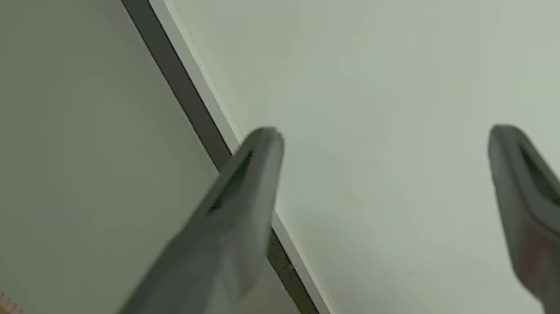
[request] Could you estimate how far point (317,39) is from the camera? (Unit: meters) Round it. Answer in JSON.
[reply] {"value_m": 0.69}
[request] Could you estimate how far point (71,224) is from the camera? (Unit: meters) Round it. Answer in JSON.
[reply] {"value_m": 0.65}
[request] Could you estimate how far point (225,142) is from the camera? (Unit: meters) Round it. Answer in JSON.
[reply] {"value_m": 0.85}
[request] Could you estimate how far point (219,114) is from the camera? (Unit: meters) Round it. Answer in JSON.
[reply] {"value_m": 0.82}
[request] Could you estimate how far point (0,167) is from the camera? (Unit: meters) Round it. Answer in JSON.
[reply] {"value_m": 0.58}
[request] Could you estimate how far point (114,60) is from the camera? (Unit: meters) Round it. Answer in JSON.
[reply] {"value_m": 0.73}
